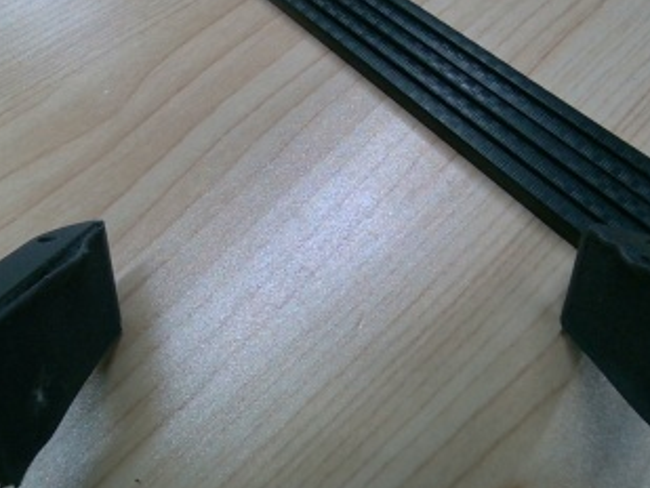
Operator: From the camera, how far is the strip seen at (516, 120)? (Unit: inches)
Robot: About 4.4 in.
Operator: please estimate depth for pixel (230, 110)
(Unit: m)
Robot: About 0.114 m.
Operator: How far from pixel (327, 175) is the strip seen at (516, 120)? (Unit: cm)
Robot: About 4.8 cm.
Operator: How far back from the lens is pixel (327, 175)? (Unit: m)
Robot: About 0.108 m.
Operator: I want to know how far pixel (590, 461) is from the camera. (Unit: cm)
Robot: About 8.6 cm.
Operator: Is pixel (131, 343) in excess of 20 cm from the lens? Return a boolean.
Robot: False
